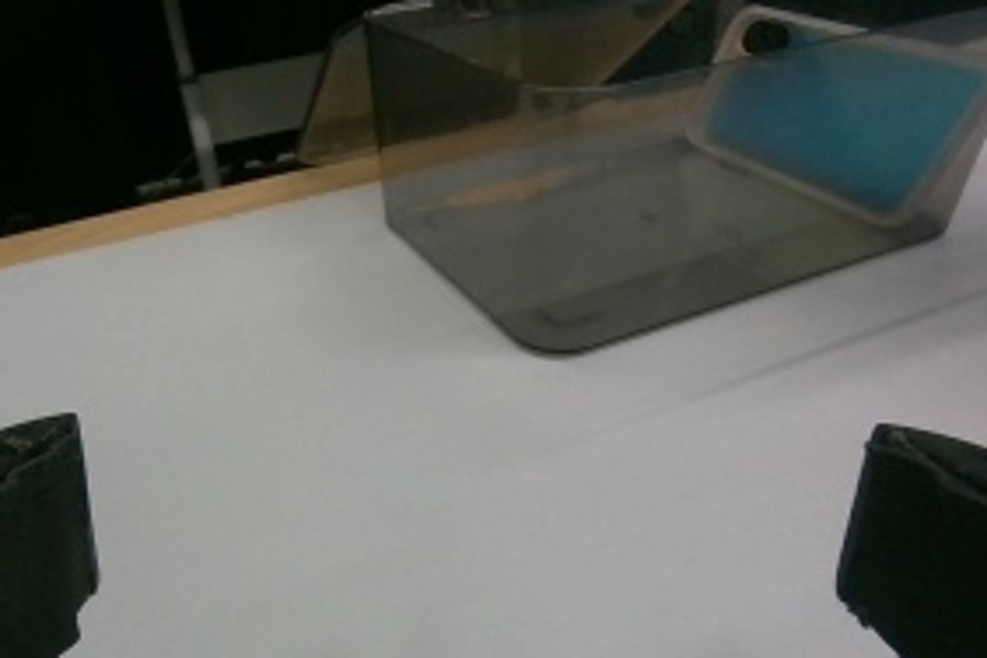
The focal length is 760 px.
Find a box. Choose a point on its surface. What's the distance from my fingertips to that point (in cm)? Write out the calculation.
Where the fingertips would meet: at (460, 471), depth ≈ 11.4 cm
Box: at (656, 155), depth ≈ 25.2 cm
Ahead = object depth − fingertip depth = 25.2 − 11.4 = 13.8 cm
Right of the fingertips ≈ 7.7 cm
Down from the fingertips ≈ -9.6 cm
Total distance = √(ahead² + right² + down²) = √(13.8² + 7.7² + (-9.6)²) = 18.5 cm
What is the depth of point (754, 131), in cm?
26.3
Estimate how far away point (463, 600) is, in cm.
20.7
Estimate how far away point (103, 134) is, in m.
1.555
